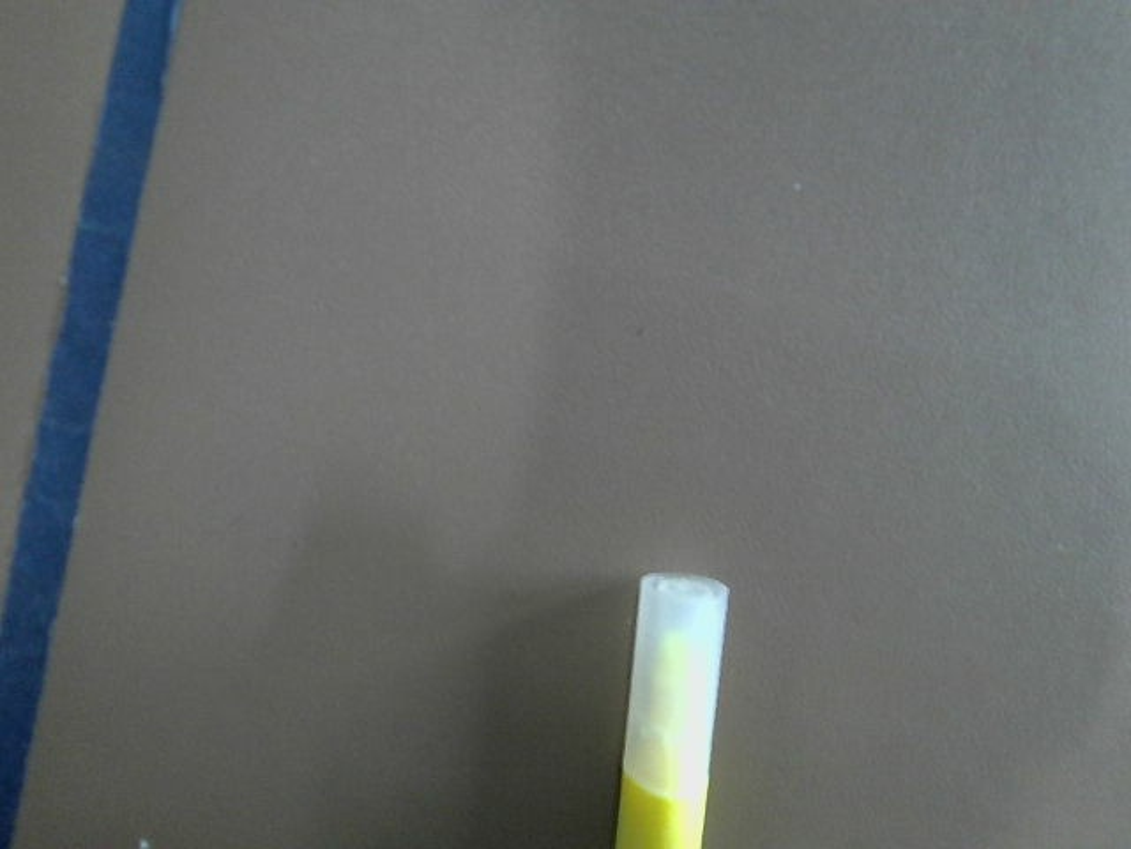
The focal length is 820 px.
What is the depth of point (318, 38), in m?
0.14
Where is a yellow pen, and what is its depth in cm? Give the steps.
Position in the image: (681, 609)
Opposite edges: (629, 709), (712, 717)
Size in pixels = √((712 − 629)² + (717 − 709)²) = 83 px
True size ≈ 1.5 cm
Depth = focal length × true size ÷ size in pixels = 820 × 1.5 ÷ 83 = 14.8 cm
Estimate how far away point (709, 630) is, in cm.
14.4
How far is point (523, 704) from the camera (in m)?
0.15
